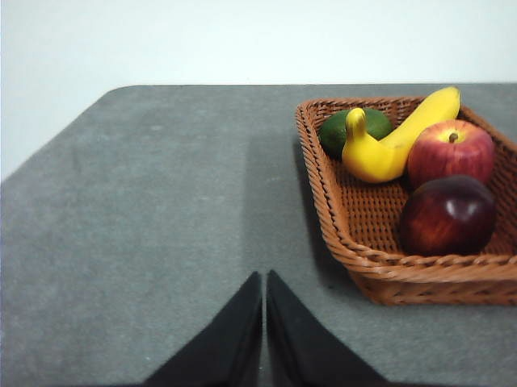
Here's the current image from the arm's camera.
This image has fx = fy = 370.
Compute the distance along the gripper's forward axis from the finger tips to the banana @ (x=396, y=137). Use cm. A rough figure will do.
26 cm
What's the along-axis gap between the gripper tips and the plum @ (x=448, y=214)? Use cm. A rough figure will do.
12 cm
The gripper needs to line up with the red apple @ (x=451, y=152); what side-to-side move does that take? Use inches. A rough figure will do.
6 in to the right
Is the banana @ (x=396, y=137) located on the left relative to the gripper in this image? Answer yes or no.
no
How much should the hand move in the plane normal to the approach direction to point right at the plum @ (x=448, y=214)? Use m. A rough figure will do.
0.12 m to the right, 0.03 m down
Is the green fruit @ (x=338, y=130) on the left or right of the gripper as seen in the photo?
right
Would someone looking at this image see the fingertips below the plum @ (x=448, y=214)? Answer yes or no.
yes
